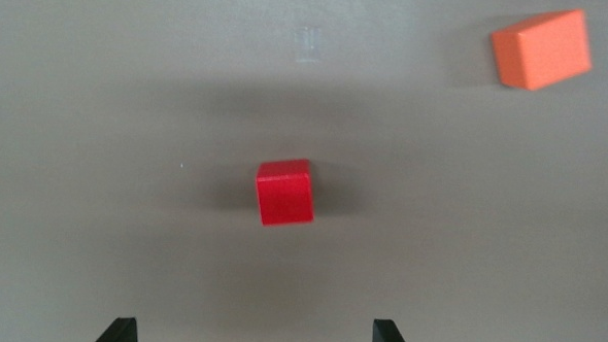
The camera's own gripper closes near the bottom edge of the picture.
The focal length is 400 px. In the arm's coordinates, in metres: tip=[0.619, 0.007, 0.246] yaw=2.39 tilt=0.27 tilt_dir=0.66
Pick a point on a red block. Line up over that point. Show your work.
Red block: pixel (281, 180)
Where the gripper would land: (282, 150)
Error right in the image ≈ 0.001 m
Error up in the image ≈ -0.014 m
Image right, in the arm's axes = (cos(yaw), sin(yaw)) = (cos(2.39), sin(2.39)) = (-0.731, 0.683)
Image up, in the arm's axes = (-sin(yaw), cos(yaw)) = (-0.683, -0.731)
Move = error right · image right + error up · image up = 0.001 · (-0.731, 0.683) + (-0.014) · (-0.683, -0.731) = (0.009, 0.011) m
Target = tip + move = (0.619, 0.007) + (0.009, 0.011) = (0.628, 0.018) m
Length of the move = √(0.009² + 0.011²) = 0.014 m
Lined up already (within 0.02 m)? 0.014 < 0.02, so yes
